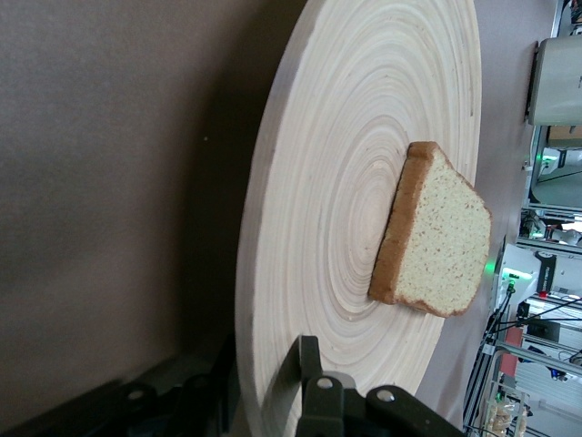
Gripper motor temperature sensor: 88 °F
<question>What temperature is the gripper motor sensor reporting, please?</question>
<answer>88 °F</answer>
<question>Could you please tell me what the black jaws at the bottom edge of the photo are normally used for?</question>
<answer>They are used for gripping and holding objects.</answer>
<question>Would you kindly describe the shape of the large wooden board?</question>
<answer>It is round and flat, like a disc.</answer>
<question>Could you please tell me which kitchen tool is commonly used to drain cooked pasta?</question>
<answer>A colander</answer>
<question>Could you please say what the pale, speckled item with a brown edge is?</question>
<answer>A slice of bread</answer>
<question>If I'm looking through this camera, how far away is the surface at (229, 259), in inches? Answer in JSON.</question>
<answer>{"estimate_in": 5.8}</answer>
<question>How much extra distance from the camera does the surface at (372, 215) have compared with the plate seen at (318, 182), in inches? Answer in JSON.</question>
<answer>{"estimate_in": 2.9}</answer>
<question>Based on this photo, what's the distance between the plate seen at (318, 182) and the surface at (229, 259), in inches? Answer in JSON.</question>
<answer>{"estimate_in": 2.0}</answer>
